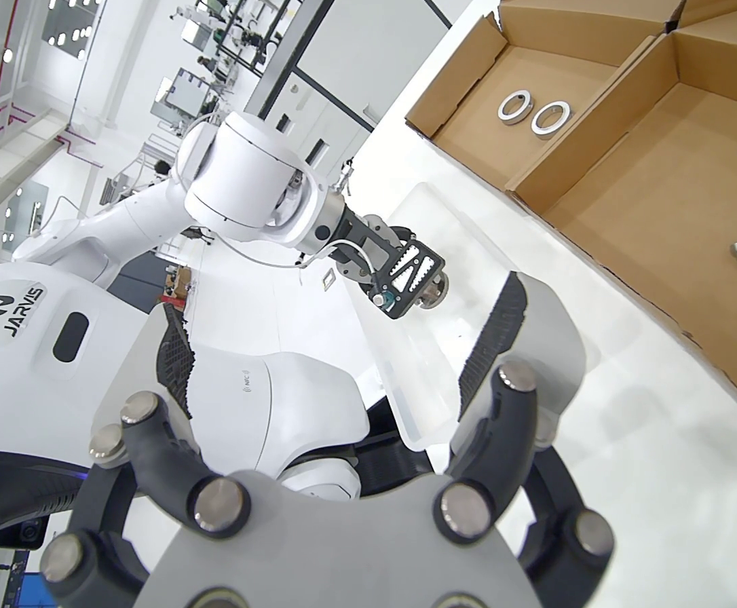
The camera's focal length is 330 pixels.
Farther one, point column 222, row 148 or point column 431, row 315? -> Point column 431, row 315
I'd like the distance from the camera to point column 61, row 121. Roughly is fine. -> 188 in
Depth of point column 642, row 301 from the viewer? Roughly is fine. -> 11 in
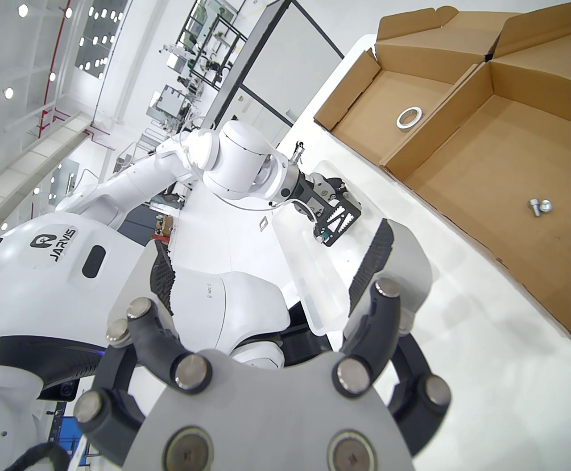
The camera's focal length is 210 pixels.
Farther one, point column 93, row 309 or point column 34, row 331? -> Point column 93, row 309
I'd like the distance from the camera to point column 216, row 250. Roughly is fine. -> 114 in
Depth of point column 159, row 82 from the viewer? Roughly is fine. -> 204 in
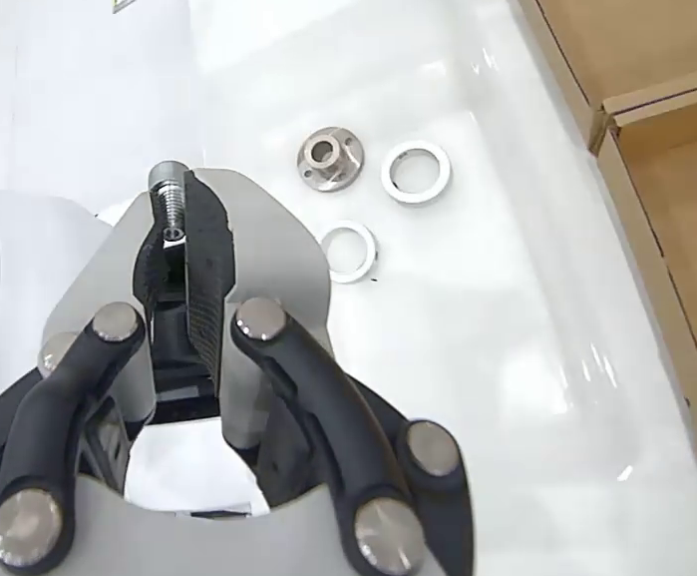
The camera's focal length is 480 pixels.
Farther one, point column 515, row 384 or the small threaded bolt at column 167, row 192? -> Point column 515, row 384
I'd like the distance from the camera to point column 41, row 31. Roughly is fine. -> 61 in
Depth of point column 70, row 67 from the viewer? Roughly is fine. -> 57 in
